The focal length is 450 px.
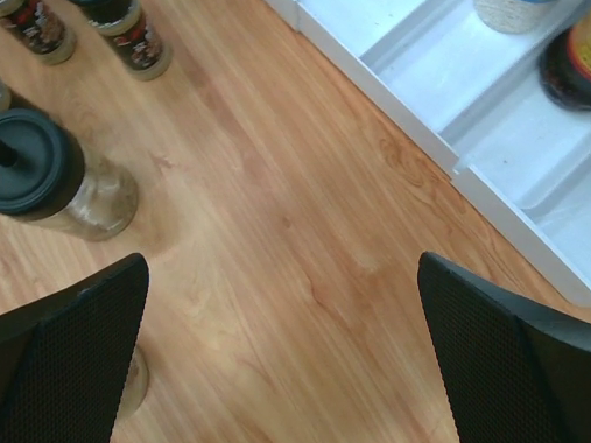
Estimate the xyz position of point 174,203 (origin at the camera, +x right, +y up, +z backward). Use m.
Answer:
(-0.094, 0.014, -0.350)

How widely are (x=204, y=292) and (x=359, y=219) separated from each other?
0.128 meters

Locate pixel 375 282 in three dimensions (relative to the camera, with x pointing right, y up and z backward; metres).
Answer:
(0.059, -0.045, -0.335)

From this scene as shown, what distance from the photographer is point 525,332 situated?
0.088m

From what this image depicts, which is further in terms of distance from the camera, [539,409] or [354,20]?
[354,20]

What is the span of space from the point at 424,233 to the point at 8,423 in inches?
11.89

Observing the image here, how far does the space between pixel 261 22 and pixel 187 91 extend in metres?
0.086

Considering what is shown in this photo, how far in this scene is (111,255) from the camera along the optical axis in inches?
13.57

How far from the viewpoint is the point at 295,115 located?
0.359 metres

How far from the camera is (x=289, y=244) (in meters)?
0.342

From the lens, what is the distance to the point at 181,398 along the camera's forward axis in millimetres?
325

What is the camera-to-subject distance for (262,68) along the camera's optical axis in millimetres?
367

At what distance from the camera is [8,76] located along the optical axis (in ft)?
1.225

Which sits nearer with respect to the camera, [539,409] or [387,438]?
[539,409]

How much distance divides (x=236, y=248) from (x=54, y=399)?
0.252 m

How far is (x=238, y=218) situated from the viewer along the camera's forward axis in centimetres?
34.6

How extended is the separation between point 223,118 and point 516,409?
312 millimetres

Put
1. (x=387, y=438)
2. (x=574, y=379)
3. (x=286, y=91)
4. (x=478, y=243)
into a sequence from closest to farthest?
(x=574, y=379)
(x=387, y=438)
(x=478, y=243)
(x=286, y=91)

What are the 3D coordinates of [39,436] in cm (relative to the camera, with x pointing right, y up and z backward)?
(-4.9, -4.1, -8.6)

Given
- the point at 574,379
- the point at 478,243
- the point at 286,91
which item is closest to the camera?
the point at 574,379

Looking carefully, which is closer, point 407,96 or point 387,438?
point 387,438

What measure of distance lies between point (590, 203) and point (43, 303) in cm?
36.4

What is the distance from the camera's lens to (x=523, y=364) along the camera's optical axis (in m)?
0.088
